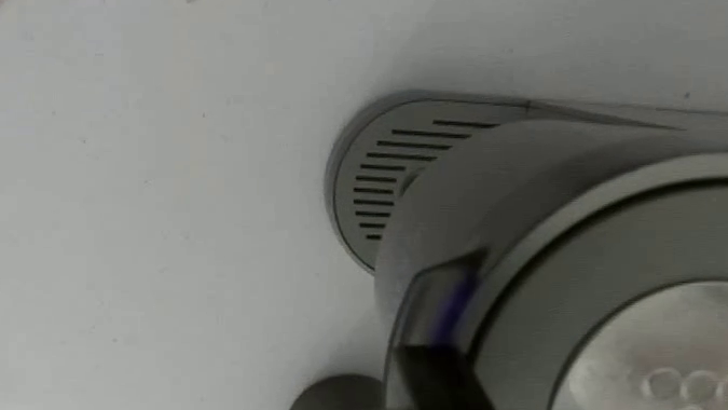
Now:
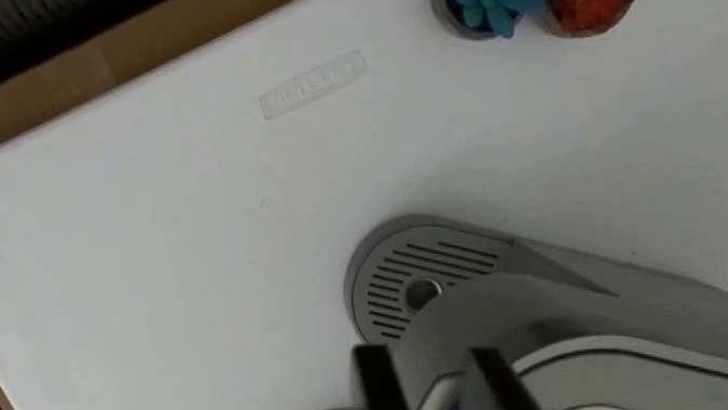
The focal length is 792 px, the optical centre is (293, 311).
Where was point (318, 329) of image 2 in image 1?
[304, 258]
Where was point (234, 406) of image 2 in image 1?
[220, 367]
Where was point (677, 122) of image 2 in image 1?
out of view
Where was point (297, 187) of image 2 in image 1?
[244, 83]
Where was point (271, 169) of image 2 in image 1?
[208, 66]
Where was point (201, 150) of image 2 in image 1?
[116, 57]
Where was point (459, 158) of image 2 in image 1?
[444, 9]
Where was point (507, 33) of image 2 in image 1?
out of view
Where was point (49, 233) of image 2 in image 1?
out of view
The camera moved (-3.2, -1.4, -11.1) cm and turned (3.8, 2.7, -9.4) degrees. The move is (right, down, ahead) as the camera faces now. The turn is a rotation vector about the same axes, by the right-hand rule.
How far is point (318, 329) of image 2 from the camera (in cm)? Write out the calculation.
Match in image 1: (304, 258)
Lens distortion: small
With the camera's turn undone = (304, 258) rotated by (-3.8, -2.7, 9.4) degrees = (271, 310)
Shift in x = 271 - 318 = -47 px
Pixels from centre = 271 - 293 = -22 px
Depth = (focal length · move right - pixels from centre · move ahead) / shift = (792 · (-3.2) - (-22) · (-11.1)) / (-47) = (-2534.4 - 244.2) / (-47) = -2778.6 / (-47) = 59.1 cm
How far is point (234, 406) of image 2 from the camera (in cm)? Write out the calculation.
Match in image 1: (220, 367)
Lens distortion: small
With the camera's turn undone = (220, 367) rotated by (-3.8, -2.7, 9.4) degrees = (169, 404)
Shift in x = 169 - 234 = -65 px
Pixels from centre = 169 - 293 = -124 px
Depth = (focal length · move right - pixels from centre · move ahead) / shift = (792 · (-3.2) - (-124) · (-11.1)) / (-65) = (-2534.4 - 1376.4) / (-65) = -3910.8 / (-65) = 60.2 cm
